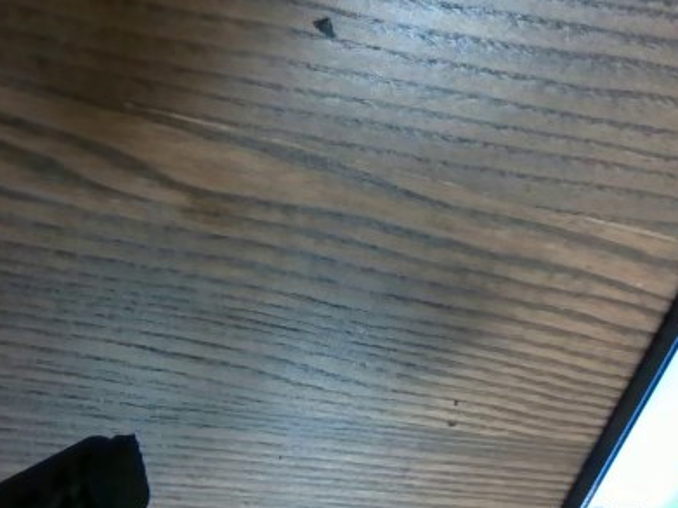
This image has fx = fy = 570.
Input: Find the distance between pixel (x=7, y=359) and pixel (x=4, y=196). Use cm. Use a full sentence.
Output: The Euclidean distance from pixel (x=7, y=359) to pixel (x=4, y=196) measures 4.2 centimetres.
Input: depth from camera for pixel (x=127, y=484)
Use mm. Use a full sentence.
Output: In camera coordinates, pixel (x=127, y=484) has a depth of 96 millimetres.
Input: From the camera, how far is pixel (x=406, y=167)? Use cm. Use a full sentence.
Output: Measured from the camera, pixel (x=406, y=167) is 13.0 centimetres away.
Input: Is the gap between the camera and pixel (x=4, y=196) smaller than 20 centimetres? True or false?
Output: true
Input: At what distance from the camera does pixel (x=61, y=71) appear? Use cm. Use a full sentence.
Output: The z-distance from the camera to pixel (x=61, y=71) is 11.7 centimetres.
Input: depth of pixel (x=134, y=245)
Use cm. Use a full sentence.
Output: The estimated depth of pixel (x=134, y=245) from the camera is 13.3 centimetres.
